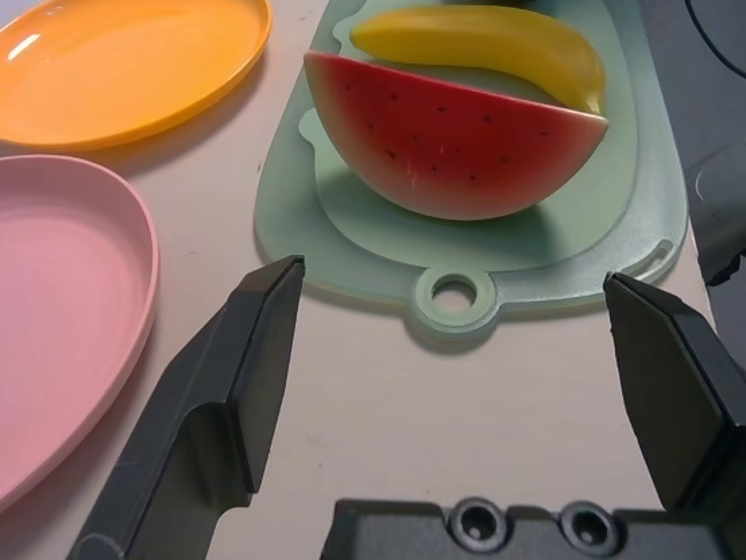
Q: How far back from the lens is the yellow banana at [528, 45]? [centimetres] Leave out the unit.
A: 30.5
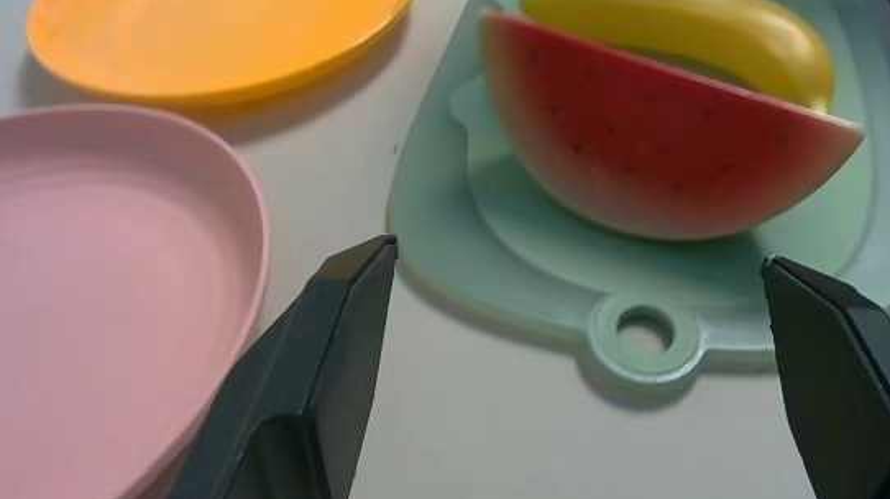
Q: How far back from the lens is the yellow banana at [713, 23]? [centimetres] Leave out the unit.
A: 30.7
